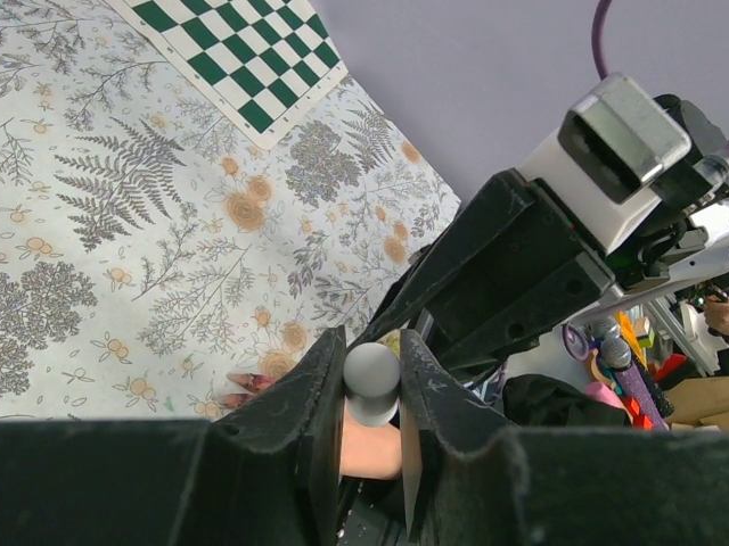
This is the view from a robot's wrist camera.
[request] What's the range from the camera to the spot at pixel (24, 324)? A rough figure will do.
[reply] Seen from the camera, the spot at pixel (24, 324) lies at a depth of 14 in.
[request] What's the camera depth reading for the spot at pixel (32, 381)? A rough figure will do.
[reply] The range from the camera to the spot at pixel (32, 381) is 13 in.
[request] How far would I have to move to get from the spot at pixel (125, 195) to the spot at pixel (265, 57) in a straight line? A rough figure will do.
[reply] The spot at pixel (125, 195) and the spot at pixel (265, 57) are 12 in apart.
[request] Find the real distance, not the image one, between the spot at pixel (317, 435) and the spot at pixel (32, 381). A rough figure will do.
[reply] The vector from the spot at pixel (317, 435) to the spot at pixel (32, 381) has a length of 14 in.
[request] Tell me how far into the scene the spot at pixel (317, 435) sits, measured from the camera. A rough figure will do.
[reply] In this image, the depth of the spot at pixel (317, 435) is roughly 3 in.
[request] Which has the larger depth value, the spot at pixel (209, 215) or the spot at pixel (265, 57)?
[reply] Depth comparison of the spot at pixel (209, 215) and the spot at pixel (265, 57): the farther is the spot at pixel (265, 57).
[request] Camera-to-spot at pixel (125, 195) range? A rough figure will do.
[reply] The depth at the spot at pixel (125, 195) is 17 in.
